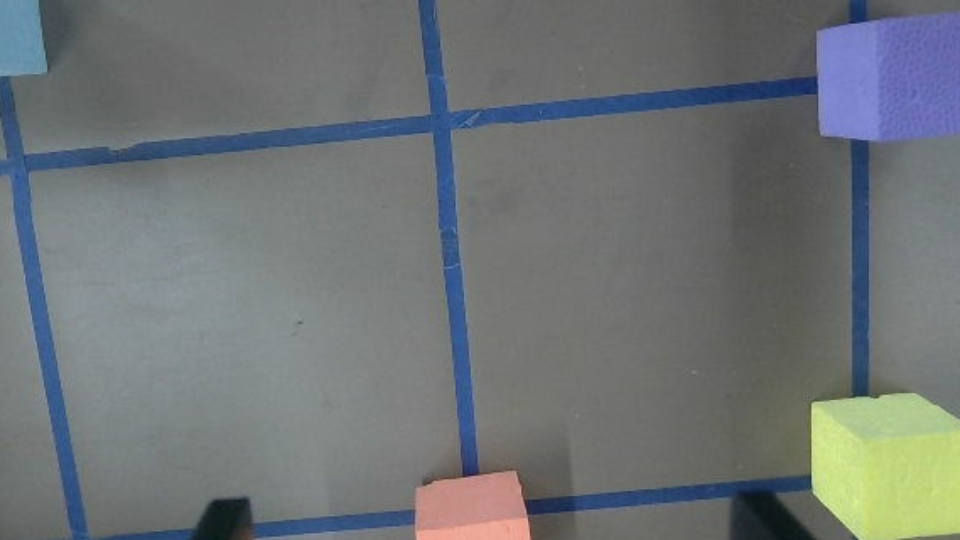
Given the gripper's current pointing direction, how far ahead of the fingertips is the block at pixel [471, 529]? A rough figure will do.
For the fingertips to be even with the block at pixel [471, 529], the arm must advance 0.23 m.

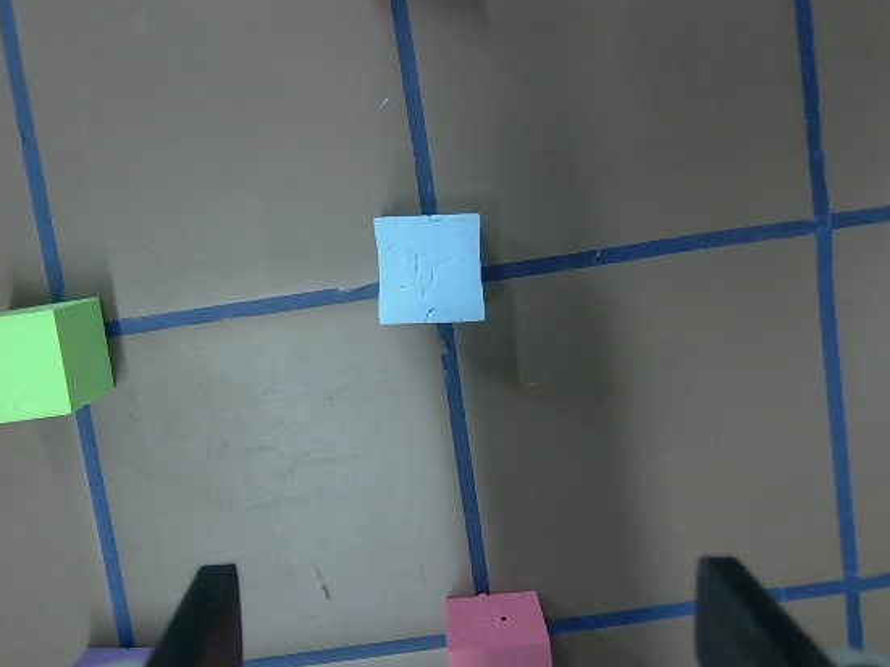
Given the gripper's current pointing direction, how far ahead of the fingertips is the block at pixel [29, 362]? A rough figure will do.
For the fingertips to be even with the block at pixel [29, 362], the arm must advance 0.26 m.

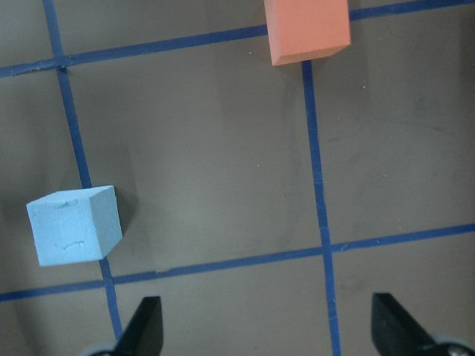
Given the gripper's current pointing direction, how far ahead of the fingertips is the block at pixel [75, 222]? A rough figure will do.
For the fingertips to be even with the block at pixel [75, 222], the arm must advance 0.14 m.

